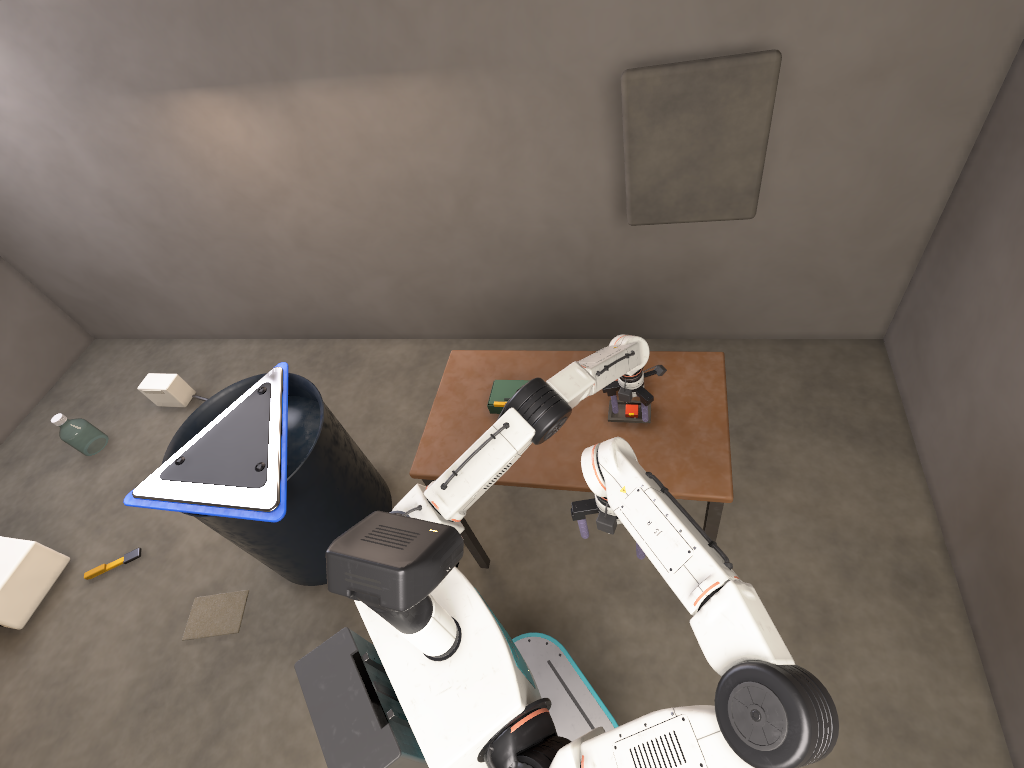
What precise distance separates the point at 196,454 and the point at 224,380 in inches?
59.90

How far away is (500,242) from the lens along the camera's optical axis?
97.91 inches

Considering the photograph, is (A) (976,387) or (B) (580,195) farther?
(B) (580,195)

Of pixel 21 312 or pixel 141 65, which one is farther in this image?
pixel 21 312

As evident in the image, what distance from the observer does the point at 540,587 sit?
210.5 centimetres

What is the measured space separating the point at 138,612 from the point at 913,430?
3.398 metres

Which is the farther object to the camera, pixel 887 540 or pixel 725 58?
pixel 887 540

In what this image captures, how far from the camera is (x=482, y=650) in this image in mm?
833

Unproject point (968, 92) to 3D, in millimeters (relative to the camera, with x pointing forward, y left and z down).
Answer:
(1682, -1428, -912)

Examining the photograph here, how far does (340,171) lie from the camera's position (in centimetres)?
234.8

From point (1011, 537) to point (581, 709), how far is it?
4.409 feet

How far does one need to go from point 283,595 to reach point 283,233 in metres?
1.716

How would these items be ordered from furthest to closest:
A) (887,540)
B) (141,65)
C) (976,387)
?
(141,65)
(887,540)
(976,387)

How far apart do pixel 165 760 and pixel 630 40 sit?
9.888 feet

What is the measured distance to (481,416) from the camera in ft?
5.494

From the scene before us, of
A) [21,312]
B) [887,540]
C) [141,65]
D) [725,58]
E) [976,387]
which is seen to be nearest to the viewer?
[725,58]

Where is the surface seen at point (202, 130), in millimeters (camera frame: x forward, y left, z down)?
(2316, 1333, -1092)

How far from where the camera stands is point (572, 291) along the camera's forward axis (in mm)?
2639

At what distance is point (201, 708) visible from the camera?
2.075m

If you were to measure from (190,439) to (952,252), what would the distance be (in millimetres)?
2902

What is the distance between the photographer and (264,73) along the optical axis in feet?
6.773

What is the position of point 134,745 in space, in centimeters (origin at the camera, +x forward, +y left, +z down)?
(203.9, 143.1, 137.0)

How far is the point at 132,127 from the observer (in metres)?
2.372
